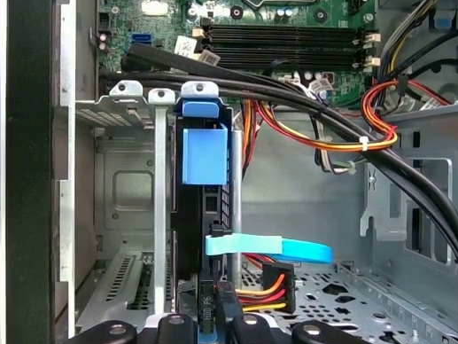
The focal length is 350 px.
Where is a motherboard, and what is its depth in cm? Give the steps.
Location: (252, 3)
Edge pixels: (99, 20), (375, 23)
Size in the image = √((375 - 99)² + (23 - 20)²) = 276 px
Physical size ≈ 24.3 cm
Depth = focal length · physical size / size in the image = 350 · 24.3 / 276 = 30.8 cm
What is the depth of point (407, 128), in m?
0.270
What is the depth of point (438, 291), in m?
0.237
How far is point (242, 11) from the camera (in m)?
0.303
